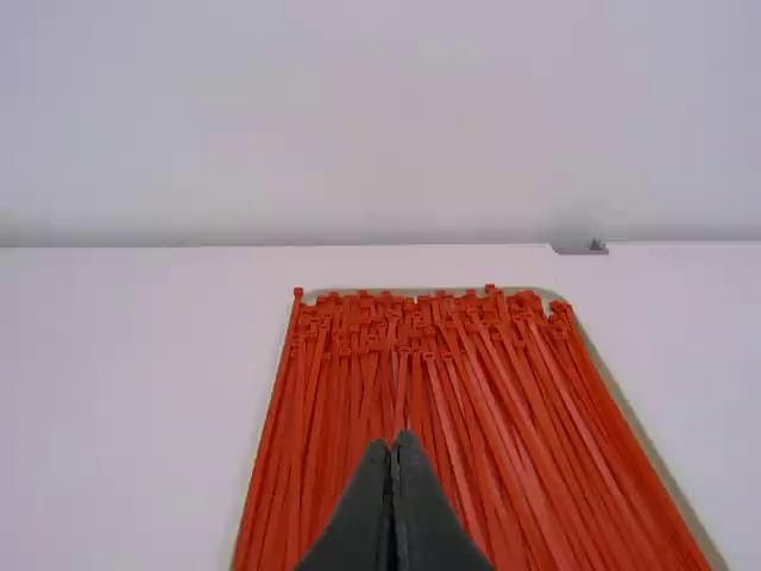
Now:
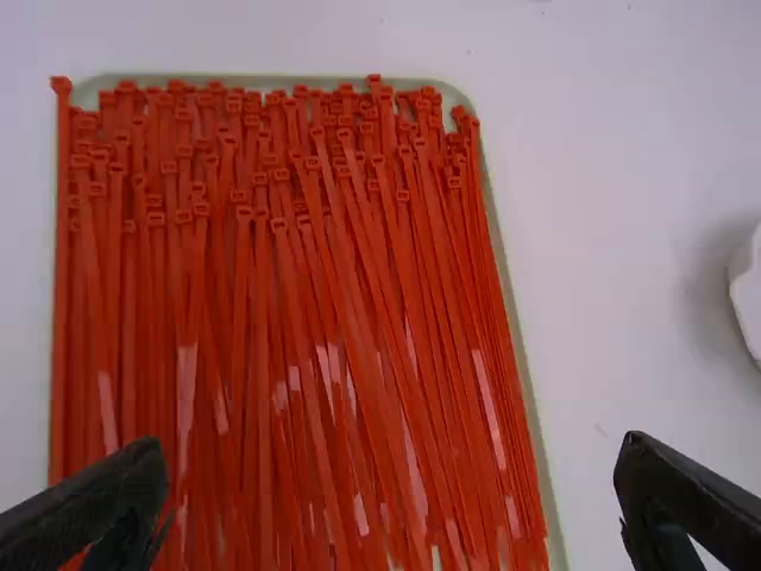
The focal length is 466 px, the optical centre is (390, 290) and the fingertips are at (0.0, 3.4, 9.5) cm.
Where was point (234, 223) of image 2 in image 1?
[397, 356]
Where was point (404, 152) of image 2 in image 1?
[517, 320]
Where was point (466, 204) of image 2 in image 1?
[571, 347]
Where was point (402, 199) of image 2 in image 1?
[519, 345]
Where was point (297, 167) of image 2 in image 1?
[440, 327]
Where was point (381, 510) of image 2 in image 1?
out of view
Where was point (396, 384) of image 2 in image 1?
[528, 452]
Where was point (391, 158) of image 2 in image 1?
[508, 326]
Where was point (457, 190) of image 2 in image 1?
[562, 340]
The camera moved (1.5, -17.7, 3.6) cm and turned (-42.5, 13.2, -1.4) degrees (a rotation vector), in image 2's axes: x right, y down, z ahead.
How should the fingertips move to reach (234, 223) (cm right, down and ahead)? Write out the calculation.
In image 1: (397, 356)
Lens distortion: small
Without the rotation = (397, 356) rotated by (42.5, -13.2, 1.4) degrees = (275, -37)
Parallax in y = -37 - 223 = -260 px
Pixels from centre = -37 - 290 = -327 px
Depth = (focal length · move down - pixels from centre · move ahead) / parallax = (466 · (-17.7) - (-327) · 3.6) / (-260) = (-8248.2 - (-1177.2)) / (-260) = -7071 / (-260) = 27.2 cm
Right of the camera = (x - centre x) · depth / focal length = (234 - 390) · 27.2 / 466 = -9.1 cm
Down from the camera = (y - centre y) · depth / focal length = (223 - 290) · 27.2 / 466 = -3.9 cm
Offset = (right, down, depth) - fingertips = (-9.1, -3.9, 27.2) - (0.0, 3.4, 9.5) = (-9.1, -7.3, 17.7) cm
Is that point where the fingertips would close? no
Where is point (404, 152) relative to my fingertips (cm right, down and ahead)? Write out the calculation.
In image 1: (517, 320)
Lens distortion: small
Without the rotation = (517, 320) rotated by (42.5, -13.2, 1.4) degrees = (424, -76)
Parallax in y = -76 - 152 = -228 px
Pixels from centre = -76 - 290 = -366 px
Depth = (focal length · move down - pixels from centre · move ahead) / parallax = (466 · (-17.7) - (-366) · 3.6) / (-228) = (-8248.2 - (-1317.6)) / (-228) = -6930.6 / (-228) = 30.4 cm
Right of the camera = (x - centre x) · depth / focal length = (404 - 390) · 30.4 / 466 = 0.9 cm
Down from the camera = (y - centre y) · depth / focal length = (152 - 290) · 30.4 / 466 = -9.0 cm
Offset = (right, down, depth) - fingertips = (0.9, -9.0, 30.4) - (0.0, 3.4, 9.5) = (0.9, -12.4, 20.9) cm
Is that point where the fingertips would close? no
